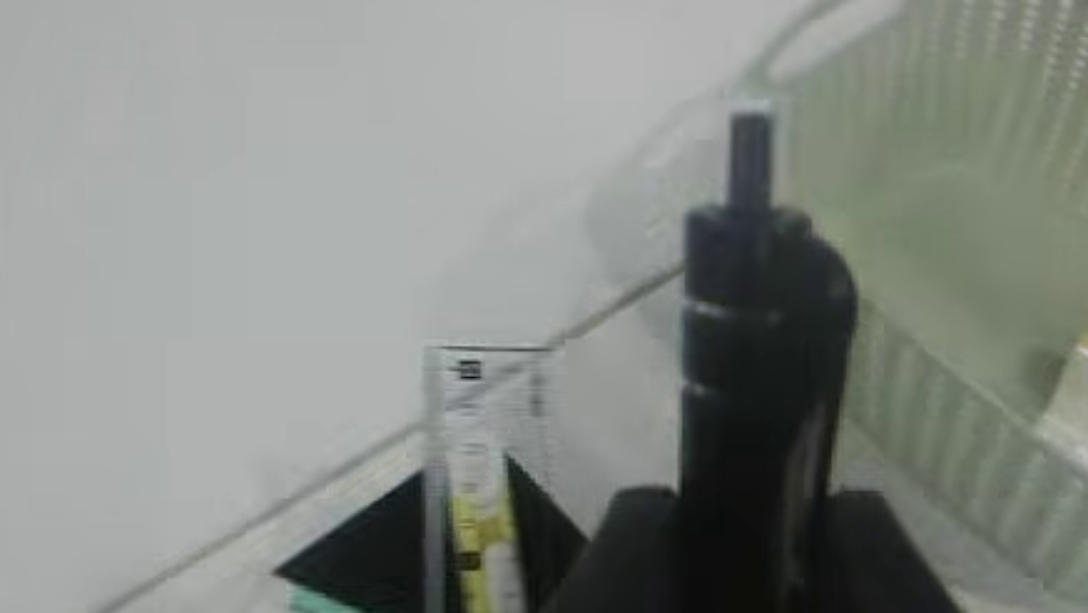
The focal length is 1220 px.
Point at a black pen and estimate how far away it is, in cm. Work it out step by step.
Pixel: (748, 452)
Edges: (681, 501), (820, 506)
Span in pixels = sqrt((820 - 681)^2 + (506 - 501)^2) = 139 px
Real span: about 1.3 cm
Distance = focal length * real span / span in pixels = 1220 * 1.3 / 139 = 11.4 cm
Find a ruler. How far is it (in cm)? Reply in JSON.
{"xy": [479, 499], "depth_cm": 29.6}
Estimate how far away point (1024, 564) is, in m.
0.377
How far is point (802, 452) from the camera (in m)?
0.110
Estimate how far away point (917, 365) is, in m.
0.347
